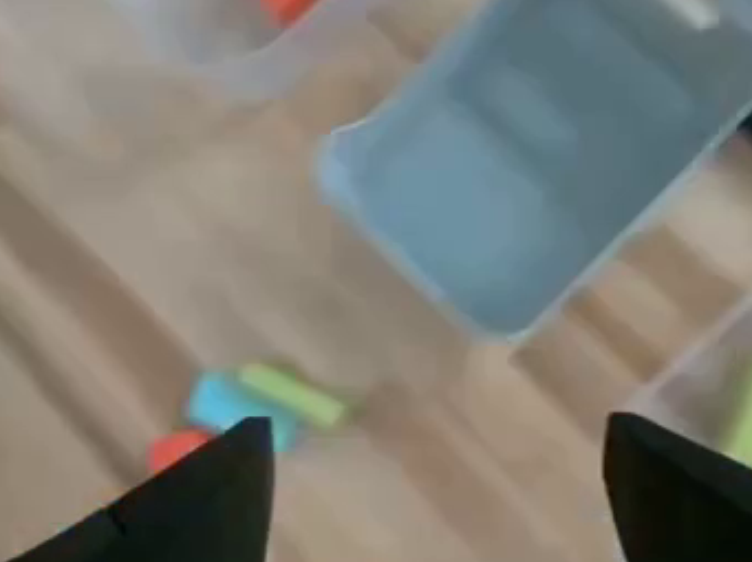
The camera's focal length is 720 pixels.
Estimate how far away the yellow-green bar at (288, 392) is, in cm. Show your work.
True size ≈ 6.5 cm
Edge pixels: (243, 368), (340, 420)
Size in the image = √((340 - 243)² + (420 - 368)²) = 110 px
Depth = focal length × true size / size in the image = 720 × 6.5 / 110 = 42.5 cm
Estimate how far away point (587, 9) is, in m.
0.407
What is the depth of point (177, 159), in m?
0.452
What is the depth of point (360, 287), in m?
0.429
